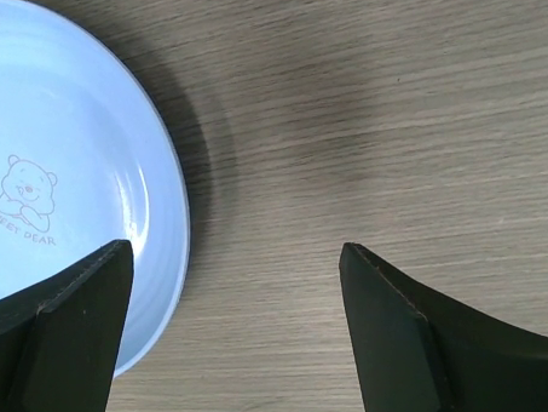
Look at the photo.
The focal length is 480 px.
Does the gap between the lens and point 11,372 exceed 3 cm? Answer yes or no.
Yes
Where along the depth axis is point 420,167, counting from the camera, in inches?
8 in
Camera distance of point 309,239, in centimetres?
22 cm
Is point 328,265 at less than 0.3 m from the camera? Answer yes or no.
Yes
